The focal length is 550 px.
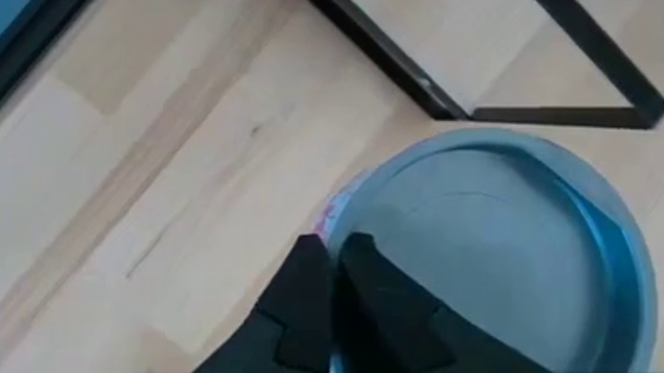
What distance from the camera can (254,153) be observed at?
0.353m

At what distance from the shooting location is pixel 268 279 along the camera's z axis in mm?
367

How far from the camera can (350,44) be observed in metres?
0.362

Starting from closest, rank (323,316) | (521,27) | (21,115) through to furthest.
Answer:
1. (323,316)
2. (21,115)
3. (521,27)

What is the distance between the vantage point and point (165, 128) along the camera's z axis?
33.5 centimetres

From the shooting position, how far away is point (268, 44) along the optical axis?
34.6cm

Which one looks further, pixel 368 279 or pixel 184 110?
pixel 184 110

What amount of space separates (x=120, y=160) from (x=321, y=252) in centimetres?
27.0

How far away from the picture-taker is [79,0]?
30.9 cm

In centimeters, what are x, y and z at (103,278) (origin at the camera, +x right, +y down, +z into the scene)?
(-14.6, 5.9, 33.6)

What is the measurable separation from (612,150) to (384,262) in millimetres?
396

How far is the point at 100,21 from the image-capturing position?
0.315 meters

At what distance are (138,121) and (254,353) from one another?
29.7 cm

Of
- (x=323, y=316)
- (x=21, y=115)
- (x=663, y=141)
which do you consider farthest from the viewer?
(x=663, y=141)

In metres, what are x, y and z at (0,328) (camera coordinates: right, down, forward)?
(-0.208, 0.090, 0.323)

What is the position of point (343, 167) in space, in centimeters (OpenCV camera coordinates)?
(0.7, -1.3, 37.2)

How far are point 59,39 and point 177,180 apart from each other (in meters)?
0.112

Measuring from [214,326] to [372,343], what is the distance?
30.9cm

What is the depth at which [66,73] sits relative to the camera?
1.029 ft

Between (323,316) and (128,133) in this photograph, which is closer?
(323,316)

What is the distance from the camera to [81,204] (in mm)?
326
